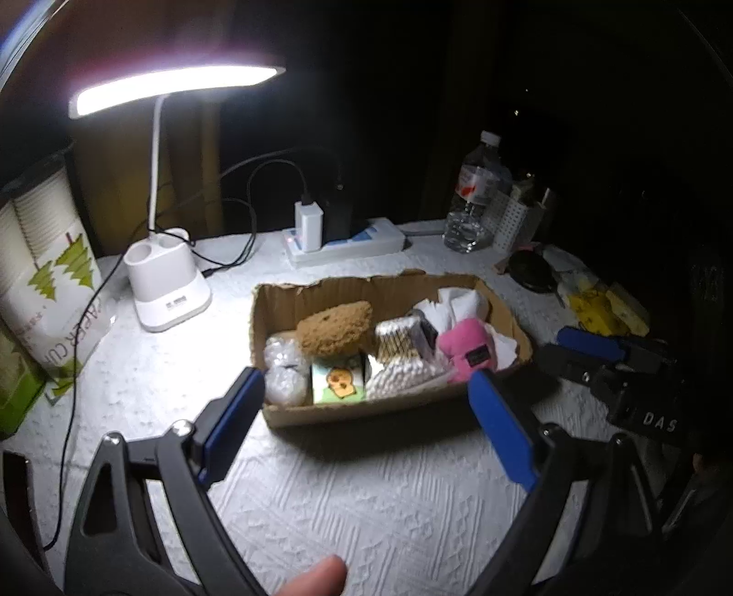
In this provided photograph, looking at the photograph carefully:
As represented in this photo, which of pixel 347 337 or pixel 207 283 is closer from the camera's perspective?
pixel 347 337

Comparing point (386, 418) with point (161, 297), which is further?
point (161, 297)

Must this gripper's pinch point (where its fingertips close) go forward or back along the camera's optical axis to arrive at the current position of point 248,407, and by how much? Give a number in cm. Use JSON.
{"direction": "back", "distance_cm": 3.5}

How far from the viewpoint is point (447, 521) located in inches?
7.06

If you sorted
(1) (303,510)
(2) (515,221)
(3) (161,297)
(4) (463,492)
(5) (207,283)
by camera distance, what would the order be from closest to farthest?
(1) (303,510) → (4) (463,492) → (3) (161,297) → (5) (207,283) → (2) (515,221)

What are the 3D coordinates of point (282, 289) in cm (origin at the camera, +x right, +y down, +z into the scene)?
(-8.1, -0.6, 26.7)

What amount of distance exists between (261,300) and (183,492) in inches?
8.87

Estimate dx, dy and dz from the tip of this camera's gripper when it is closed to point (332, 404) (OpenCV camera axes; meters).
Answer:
(-0.023, 0.041, 0.054)

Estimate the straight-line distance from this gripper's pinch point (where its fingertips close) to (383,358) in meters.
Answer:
0.112

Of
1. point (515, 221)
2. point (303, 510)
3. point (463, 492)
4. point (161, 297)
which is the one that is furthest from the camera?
point (515, 221)

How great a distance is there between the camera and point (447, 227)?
49.7cm

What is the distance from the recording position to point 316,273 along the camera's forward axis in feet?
1.289

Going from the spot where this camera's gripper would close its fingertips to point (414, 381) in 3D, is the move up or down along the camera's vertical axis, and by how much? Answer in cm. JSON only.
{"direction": "down", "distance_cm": 3.8}

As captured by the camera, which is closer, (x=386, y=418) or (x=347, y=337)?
(x=347, y=337)

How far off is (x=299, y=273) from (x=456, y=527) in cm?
36.1

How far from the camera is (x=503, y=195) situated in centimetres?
48.5

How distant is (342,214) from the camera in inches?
15.26

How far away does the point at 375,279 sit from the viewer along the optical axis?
29.4cm

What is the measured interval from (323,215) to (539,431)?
351mm

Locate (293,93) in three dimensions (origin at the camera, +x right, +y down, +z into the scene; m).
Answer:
(-0.144, -0.403, 0.443)

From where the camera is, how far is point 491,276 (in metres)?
0.461

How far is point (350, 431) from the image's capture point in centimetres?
23.8

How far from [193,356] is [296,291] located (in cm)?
13.8

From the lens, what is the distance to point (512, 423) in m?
0.076

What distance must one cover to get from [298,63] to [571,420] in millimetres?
764

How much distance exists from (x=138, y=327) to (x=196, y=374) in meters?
0.115

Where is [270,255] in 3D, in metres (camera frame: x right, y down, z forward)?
(-0.144, -0.061, 0.406)
